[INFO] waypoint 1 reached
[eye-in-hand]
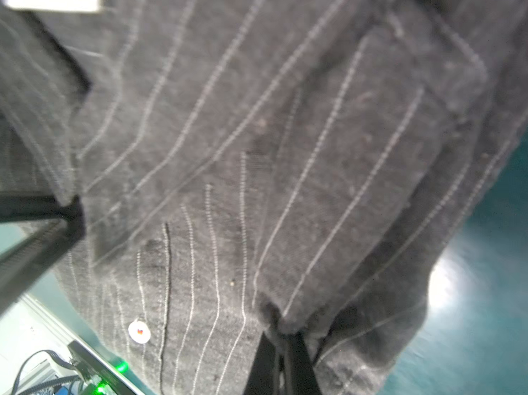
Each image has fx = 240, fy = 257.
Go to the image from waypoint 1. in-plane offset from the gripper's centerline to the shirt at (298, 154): Right 8 mm, up 66 mm.
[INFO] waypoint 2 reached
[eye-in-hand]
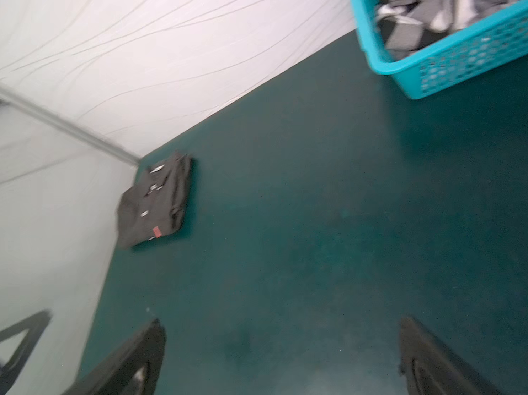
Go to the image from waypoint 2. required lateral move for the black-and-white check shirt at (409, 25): Right.
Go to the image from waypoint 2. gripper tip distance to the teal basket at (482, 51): 375 mm.
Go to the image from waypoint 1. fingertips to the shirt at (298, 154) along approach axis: 5 mm.
